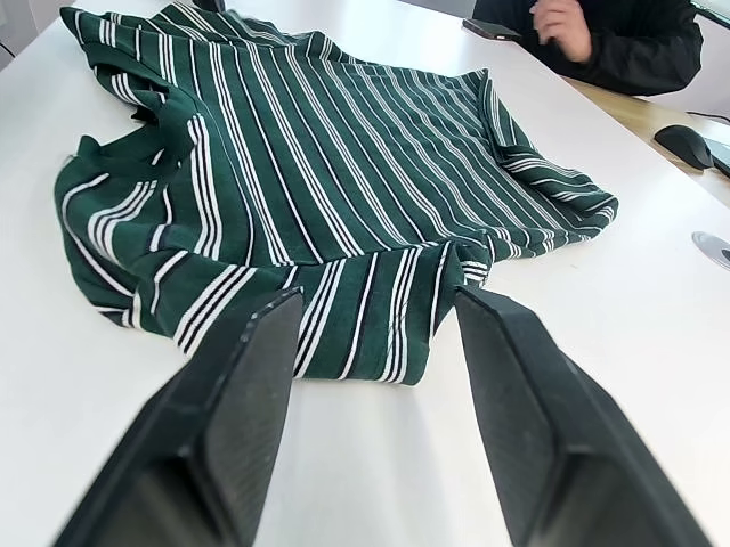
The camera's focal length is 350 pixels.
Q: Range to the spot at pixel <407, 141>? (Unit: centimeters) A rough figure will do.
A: 31cm.
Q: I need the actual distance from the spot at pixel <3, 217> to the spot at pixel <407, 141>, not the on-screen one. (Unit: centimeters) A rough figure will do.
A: 27cm.
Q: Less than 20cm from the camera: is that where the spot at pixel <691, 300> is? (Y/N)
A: N.
